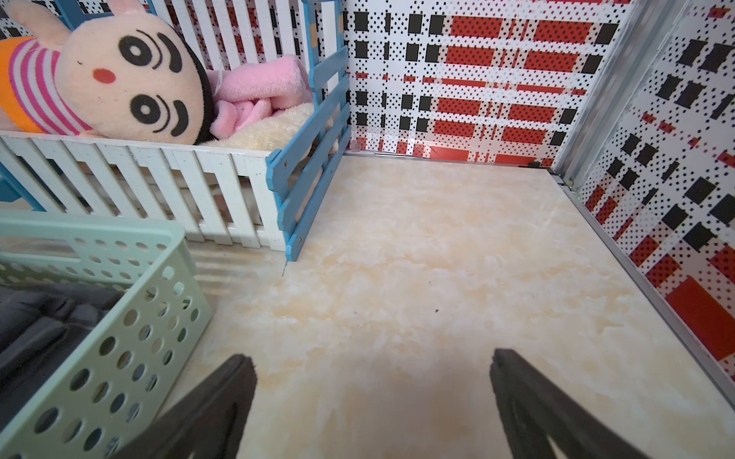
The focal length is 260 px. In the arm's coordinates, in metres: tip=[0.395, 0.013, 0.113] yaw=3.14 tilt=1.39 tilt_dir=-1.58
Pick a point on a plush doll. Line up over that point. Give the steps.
Plush doll: at (119, 79)
Spot straight below the gripper: (364, 458)
Error right in the image: about -0.206 m
Error up in the image: about 0.189 m
Image right, in the arm's axes = (cos(yaw), sin(yaw)) = (cos(3.14), sin(3.14)) = (-1.000, 0.002)
Image up, in the arm's axes = (-sin(yaw), cos(yaw)) = (-0.002, -1.000)
Move = error right * image right + error up * image up = -0.206 * (-1.000, 0.002) + 0.189 * (-0.002, -1.000) = (0.206, -0.189) m
Target = tip + move = (0.395, 0.013) + (0.206, -0.189) = (0.601, -0.176) m
Length of the move = sqrt(0.206^2 + (-0.189)^2) = 0.280 m
Already lined up (within 0.02 m)? 0.280 >= 0.02, so no
